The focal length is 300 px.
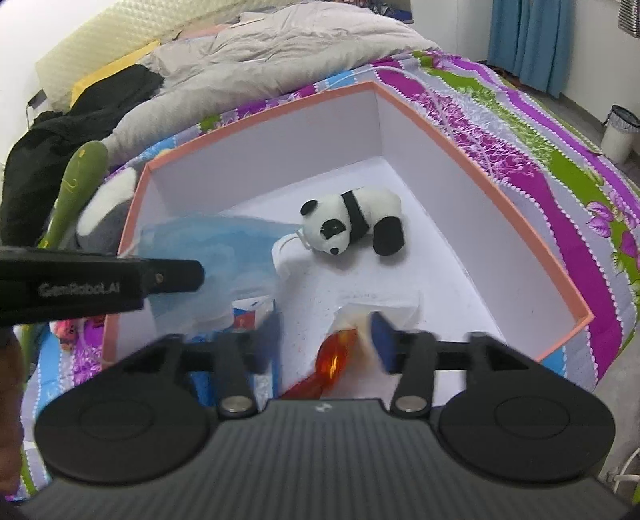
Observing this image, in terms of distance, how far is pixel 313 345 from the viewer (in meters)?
0.26

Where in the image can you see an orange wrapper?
[334,358]

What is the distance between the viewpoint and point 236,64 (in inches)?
22.10

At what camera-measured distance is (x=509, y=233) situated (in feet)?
0.59

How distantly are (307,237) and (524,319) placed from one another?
214mm

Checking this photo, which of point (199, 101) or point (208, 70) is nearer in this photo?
point (199, 101)

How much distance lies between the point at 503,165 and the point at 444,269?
0.650 ft

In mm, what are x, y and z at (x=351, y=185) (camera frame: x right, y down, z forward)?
(34, -81, 382)

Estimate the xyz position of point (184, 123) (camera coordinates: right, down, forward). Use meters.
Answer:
(-0.290, -0.254, 0.526)

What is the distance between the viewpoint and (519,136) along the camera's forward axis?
388 millimetres

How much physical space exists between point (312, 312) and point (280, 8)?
5.539ft

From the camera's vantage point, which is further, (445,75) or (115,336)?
(445,75)

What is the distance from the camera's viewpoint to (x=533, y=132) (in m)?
0.40

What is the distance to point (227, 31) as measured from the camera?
840 millimetres

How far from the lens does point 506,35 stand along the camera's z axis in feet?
4.54

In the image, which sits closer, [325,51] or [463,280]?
[463,280]

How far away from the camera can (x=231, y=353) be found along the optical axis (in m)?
0.08

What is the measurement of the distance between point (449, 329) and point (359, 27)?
90.8cm
